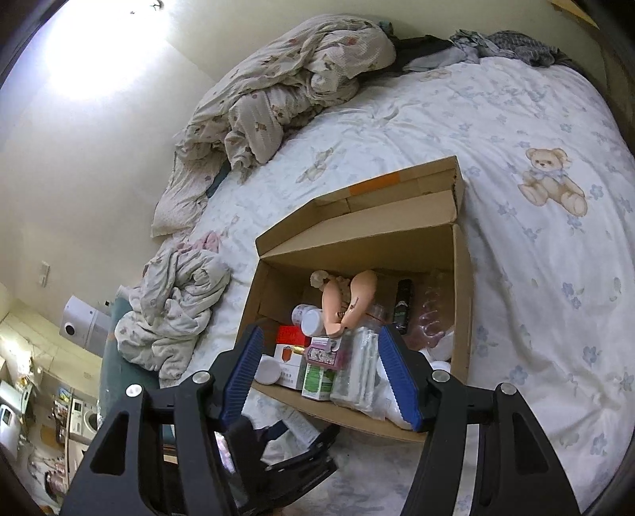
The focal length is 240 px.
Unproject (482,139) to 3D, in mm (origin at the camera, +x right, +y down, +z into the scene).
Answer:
(284, -217, 315)

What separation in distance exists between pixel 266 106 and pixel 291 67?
194 millimetres

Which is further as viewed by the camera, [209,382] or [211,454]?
[209,382]

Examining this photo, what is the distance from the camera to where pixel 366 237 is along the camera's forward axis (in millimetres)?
241

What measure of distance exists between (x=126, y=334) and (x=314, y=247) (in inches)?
29.60

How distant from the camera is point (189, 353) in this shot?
0.56 m

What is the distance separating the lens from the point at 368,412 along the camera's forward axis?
0.648 feet

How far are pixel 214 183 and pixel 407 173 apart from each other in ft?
4.27

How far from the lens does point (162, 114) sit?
113.1cm

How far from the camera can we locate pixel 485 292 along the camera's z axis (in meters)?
0.22

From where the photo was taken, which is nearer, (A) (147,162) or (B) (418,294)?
(B) (418,294)

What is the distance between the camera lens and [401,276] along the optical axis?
11.94 inches

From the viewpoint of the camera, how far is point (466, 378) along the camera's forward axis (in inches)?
7.03

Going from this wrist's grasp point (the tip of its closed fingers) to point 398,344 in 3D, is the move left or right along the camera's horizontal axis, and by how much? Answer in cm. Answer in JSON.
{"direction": "right", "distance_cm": 3.2}

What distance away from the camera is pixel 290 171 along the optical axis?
743 millimetres

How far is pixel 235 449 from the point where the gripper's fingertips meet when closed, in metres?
0.14

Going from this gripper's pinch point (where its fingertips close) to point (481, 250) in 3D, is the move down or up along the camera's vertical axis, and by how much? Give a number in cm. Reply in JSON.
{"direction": "up", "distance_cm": 5.2}

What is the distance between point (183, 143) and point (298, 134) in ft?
2.52

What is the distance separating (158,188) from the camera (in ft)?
4.17

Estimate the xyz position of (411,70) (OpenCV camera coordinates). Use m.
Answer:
(0.311, -0.654, 0.587)

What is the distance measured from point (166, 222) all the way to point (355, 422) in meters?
1.45

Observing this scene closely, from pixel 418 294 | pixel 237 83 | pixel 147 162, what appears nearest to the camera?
pixel 418 294

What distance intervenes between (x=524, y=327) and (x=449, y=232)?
0.415 feet

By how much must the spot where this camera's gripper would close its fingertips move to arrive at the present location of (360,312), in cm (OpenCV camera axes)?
(4.5, 1.7, 13.4)

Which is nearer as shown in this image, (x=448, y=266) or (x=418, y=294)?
(x=448, y=266)

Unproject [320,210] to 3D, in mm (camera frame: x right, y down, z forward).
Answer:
(2, -107, 477)

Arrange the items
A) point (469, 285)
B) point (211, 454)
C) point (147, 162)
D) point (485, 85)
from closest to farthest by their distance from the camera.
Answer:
point (211, 454) → point (469, 285) → point (485, 85) → point (147, 162)
